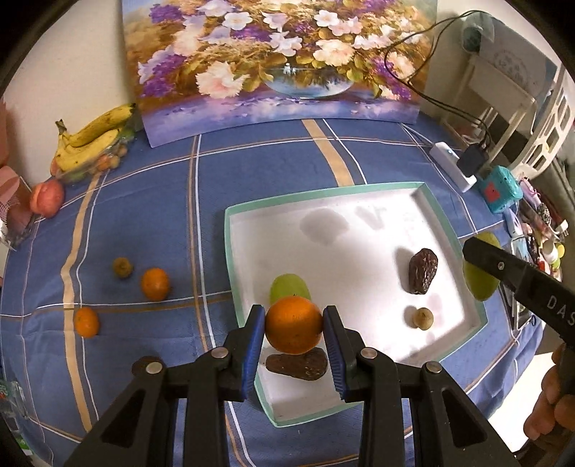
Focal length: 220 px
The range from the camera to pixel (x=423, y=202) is 0.293 meters.
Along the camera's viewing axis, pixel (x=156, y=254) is 0.237 meters out.
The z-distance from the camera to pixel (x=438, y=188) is 0.322 meters.
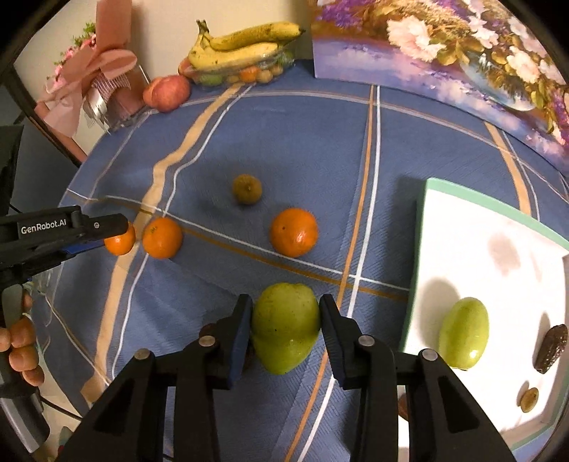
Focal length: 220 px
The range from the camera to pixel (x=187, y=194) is 0.213 meters.
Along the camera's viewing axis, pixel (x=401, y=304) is 0.141 meters out.
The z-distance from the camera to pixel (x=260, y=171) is 0.206 meters.
